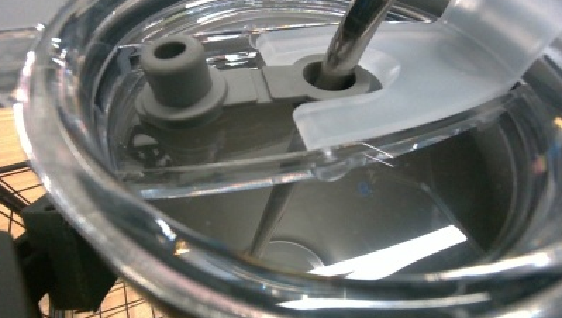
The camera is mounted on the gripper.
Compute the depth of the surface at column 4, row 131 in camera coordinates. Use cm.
24.2 centimetres
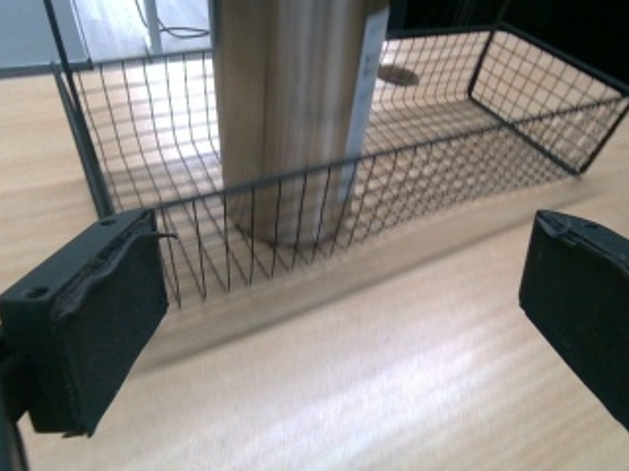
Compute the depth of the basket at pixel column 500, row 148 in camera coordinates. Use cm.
37.5 centimetres
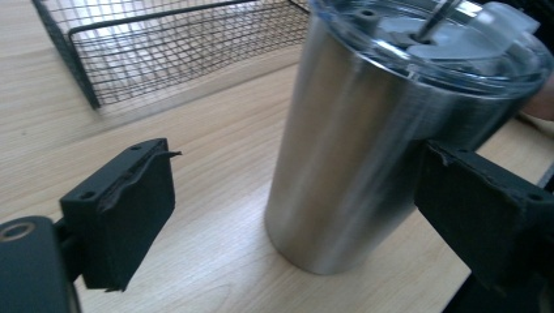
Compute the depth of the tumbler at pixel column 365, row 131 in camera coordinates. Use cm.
10.6 centimetres
